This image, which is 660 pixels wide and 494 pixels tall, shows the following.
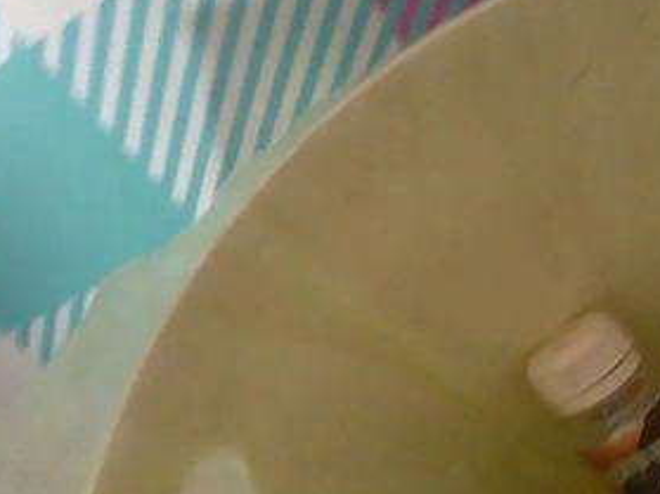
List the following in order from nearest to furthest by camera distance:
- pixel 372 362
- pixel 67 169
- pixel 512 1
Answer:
pixel 512 1, pixel 372 362, pixel 67 169

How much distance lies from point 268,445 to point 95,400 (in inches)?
1.85

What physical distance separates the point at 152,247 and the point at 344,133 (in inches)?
4.17

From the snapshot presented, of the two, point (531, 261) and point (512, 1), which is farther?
point (531, 261)

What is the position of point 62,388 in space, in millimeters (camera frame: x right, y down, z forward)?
(-61, 32, 213)

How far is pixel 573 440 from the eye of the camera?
0.963 feet

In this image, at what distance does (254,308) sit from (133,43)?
0.09 metres

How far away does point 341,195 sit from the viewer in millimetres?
234

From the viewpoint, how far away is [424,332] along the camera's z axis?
258 millimetres

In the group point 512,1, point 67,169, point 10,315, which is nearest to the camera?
point 512,1

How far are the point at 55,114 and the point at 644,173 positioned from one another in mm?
166

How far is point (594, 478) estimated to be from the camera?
0.982 ft

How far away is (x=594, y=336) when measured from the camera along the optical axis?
0.921 ft

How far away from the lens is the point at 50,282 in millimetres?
316

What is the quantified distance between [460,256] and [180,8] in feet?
0.34

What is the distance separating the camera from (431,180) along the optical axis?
24.2 cm

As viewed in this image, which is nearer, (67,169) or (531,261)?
(531,261)

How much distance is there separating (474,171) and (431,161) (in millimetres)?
12

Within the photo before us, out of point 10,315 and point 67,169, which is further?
point 10,315

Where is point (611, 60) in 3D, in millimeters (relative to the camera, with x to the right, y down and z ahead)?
(69, -46, 229)

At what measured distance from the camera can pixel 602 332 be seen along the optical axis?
11.09 inches

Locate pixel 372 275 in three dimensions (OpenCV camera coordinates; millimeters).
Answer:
(11, 7, 244)

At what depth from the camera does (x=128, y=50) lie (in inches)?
10.19
